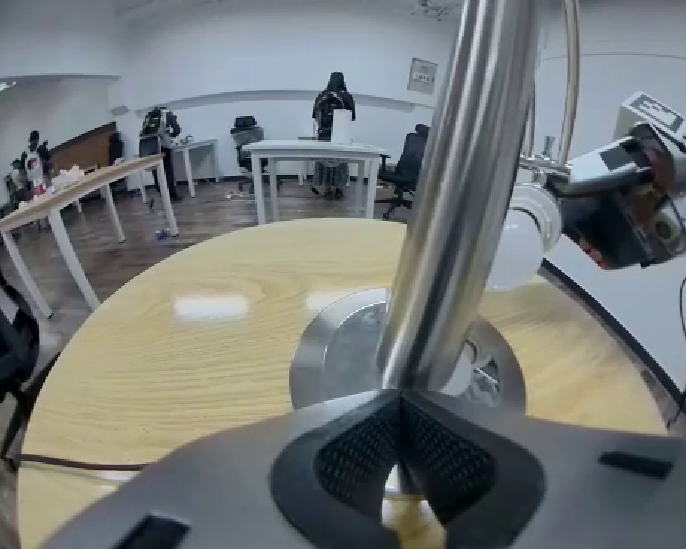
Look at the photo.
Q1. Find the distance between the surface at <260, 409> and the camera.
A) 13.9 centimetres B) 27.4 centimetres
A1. A) 13.9 centimetres

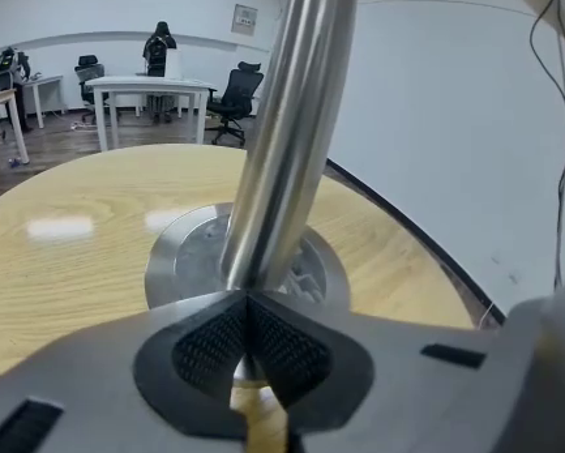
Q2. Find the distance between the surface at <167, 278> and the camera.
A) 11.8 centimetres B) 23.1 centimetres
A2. A) 11.8 centimetres

